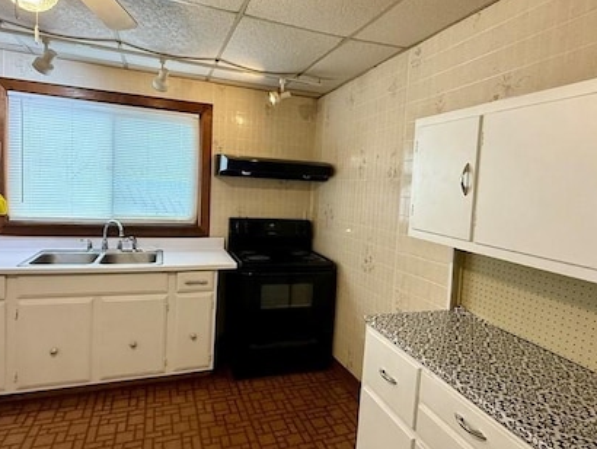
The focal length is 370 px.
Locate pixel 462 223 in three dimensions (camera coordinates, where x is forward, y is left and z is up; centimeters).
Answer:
(143, -65, 1)

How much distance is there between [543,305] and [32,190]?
10.8 feet

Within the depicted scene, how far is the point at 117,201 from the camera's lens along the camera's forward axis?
3.04 m

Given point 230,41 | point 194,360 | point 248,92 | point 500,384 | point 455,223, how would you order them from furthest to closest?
1. point 248,92
2. point 194,360
3. point 230,41
4. point 455,223
5. point 500,384

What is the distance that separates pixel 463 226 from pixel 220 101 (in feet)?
8.00

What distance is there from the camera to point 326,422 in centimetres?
237

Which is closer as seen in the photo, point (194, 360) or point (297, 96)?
point (194, 360)

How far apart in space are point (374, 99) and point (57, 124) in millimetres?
2379

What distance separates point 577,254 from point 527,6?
1.05m

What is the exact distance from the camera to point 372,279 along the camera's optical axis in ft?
8.36

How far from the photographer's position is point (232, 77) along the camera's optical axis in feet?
9.87

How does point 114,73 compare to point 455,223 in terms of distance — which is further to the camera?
point 114,73

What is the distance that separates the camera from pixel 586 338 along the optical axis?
1.24 metres

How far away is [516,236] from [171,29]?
2058 mm

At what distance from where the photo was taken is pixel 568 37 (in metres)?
1.30

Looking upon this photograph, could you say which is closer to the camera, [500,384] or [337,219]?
[500,384]

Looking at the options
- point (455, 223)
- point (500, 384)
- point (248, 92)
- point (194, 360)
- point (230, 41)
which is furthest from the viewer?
point (248, 92)

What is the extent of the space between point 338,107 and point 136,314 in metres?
2.20

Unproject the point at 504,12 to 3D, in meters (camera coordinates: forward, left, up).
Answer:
(1.53, -0.88, 0.91)

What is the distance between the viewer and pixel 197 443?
83.8 inches

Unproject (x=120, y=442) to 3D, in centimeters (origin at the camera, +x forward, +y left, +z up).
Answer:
(212, 99, -121)

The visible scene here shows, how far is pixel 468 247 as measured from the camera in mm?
1409

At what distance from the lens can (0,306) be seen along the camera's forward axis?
2281 millimetres
